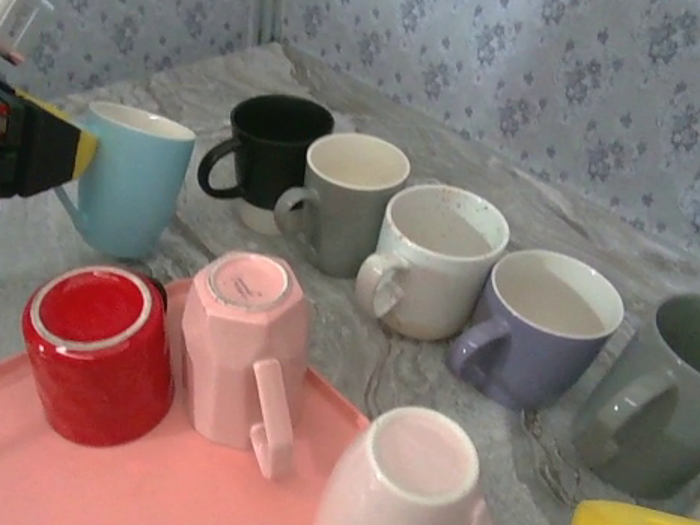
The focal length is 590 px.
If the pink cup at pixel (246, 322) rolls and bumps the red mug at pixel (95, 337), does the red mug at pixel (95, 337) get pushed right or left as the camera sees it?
left
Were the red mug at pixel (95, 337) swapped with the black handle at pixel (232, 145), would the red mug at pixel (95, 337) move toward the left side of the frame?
no
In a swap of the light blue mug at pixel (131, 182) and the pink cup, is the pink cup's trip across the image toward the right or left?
left
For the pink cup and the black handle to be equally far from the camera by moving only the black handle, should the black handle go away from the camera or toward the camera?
toward the camera
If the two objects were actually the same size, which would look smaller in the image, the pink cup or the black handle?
the black handle
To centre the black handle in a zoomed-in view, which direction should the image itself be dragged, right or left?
right
